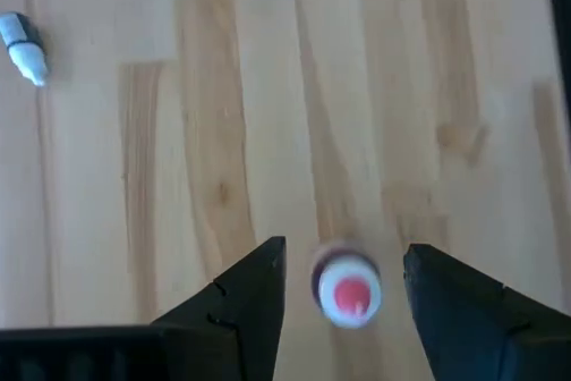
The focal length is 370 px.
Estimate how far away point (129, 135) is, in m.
0.255
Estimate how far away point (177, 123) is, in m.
0.256
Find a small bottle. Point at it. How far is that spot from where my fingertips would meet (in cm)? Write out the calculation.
Where the fingertips would meet: at (349, 255), depth ≈ 11.0 cm
Small bottle: at (19, 32), depth ≈ 23.9 cm
Ahead = object depth − fingertip depth = 23.9 − 11.0 = 12.9 cm
Right of the fingertips ≈ -20.5 cm
Down from the fingertips ≈ -12.4 cm
Straight-line distance = √(ahead² + right² + down²) = √(12.9² + (-20.5)² + (-12.4)²) = 27.2 cm
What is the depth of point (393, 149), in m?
0.260
